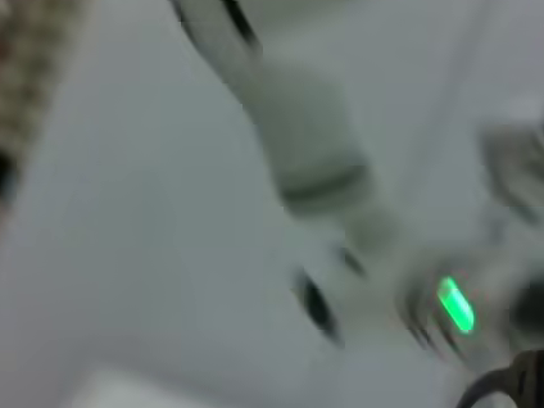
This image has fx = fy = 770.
The distance from the camera to the spot at pixel (397, 125) is 32 inches.
The depth of the spot at pixel (474, 13) is 32 inches.
Between the spot at pixel (223, 327) and the spot at pixel (397, 125), the distance is 11 inches.
Along the camera's viewing axis, the spot at pixel (408, 367) is 32 inches out.
Taking depth into account, the spot at pixel (408, 367) and the spot at pixel (98, 35) are 19 inches apart.
distance from the spot at pixel (474, 13) to the spot at pixel (69, 402) is roughly 23 inches
The spot at pixel (98, 35) is at a depth of 32 inches.
Looking through the camera, the spot at pixel (223, 327) is about 32 inches away.
